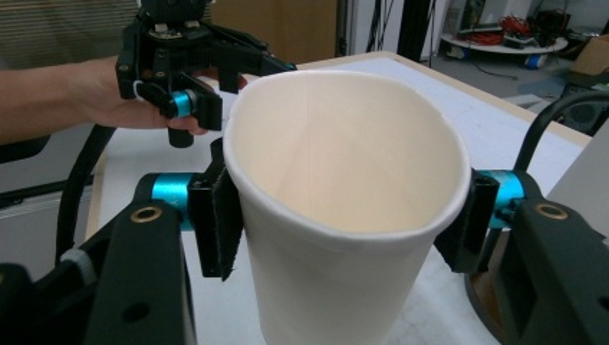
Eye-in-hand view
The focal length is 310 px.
### I want the one farther from the camera, the spot at (504, 302) or the spot at (412, 25).
The spot at (412, 25).

### Give the depth of the spot at (494, 89) relative to the camera. A rough figure will do.
2196 mm.

### How far into the scene is the spot at (214, 114), counting from the camera? A rough figure will do.
188 mm.

